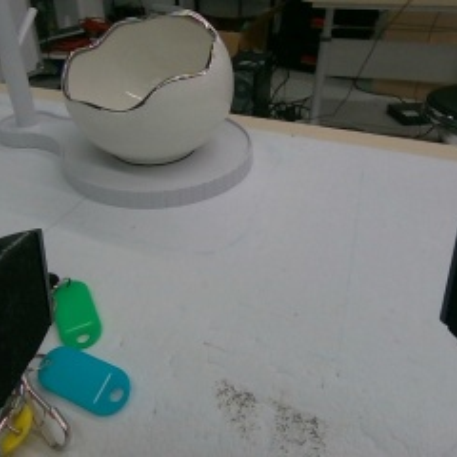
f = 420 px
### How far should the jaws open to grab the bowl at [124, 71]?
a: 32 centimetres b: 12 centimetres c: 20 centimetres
b

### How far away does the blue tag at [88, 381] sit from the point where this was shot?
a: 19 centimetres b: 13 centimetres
a

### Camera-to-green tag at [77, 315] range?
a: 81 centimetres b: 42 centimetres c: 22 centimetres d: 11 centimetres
c

